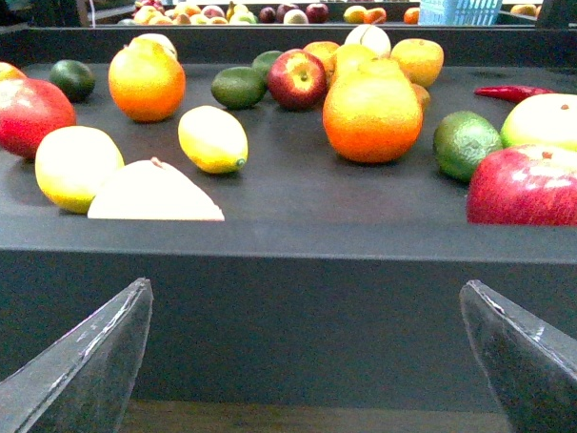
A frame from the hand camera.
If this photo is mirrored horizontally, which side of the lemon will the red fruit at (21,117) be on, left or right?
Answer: right
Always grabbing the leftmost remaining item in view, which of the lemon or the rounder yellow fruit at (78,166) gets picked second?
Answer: the lemon
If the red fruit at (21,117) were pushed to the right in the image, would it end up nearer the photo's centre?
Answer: yes
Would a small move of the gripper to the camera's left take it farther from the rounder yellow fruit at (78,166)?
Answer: no
